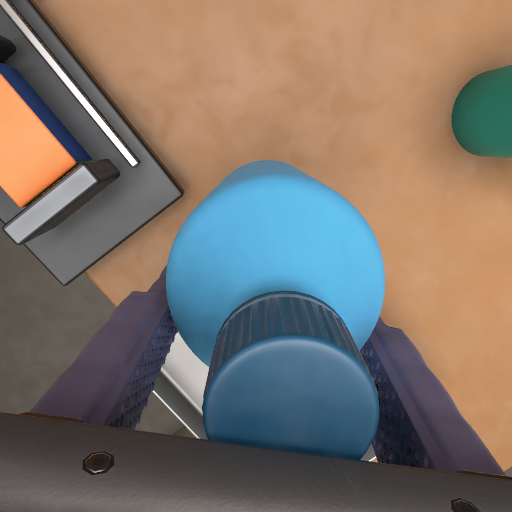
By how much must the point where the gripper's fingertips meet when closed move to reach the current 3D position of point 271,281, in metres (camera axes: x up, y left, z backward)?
(0.013, 0.000, 0.101)

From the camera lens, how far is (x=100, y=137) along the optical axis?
0.314 metres

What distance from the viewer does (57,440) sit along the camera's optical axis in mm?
69

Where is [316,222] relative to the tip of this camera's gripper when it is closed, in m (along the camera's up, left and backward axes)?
(0.029, -0.014, 0.085)

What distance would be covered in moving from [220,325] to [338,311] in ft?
0.102

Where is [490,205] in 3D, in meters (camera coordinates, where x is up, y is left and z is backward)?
(0.044, -0.204, -0.371)

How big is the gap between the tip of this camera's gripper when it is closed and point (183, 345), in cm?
19.3

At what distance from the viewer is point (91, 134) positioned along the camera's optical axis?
31.3 cm

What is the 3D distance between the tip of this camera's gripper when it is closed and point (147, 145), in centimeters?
18.1

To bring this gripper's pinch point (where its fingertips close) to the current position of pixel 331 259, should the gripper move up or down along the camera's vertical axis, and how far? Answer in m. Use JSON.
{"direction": "up", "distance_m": 0.018}

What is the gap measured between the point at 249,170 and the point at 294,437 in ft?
0.410

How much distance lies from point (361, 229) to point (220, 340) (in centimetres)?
6.5

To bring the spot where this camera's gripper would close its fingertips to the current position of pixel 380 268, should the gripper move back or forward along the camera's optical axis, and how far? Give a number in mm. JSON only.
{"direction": "back", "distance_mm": 71}

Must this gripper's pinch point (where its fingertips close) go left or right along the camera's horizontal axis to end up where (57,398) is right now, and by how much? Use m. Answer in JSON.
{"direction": "left", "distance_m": 0.048}

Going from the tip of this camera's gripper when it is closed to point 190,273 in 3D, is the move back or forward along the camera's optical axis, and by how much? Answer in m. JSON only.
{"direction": "back", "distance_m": 0.080}

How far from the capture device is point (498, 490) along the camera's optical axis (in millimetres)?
73

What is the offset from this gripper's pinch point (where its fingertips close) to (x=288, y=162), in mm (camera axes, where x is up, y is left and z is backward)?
(96, -23, -140)

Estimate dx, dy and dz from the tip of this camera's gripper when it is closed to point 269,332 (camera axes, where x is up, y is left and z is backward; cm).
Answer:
(0.6, 0.1, 13.4)

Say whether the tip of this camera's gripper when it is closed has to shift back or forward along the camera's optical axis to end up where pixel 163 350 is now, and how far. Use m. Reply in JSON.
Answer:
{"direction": "back", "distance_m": 0.057}

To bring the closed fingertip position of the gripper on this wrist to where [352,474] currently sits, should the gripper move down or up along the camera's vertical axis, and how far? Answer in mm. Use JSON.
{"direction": "down", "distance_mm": 17}
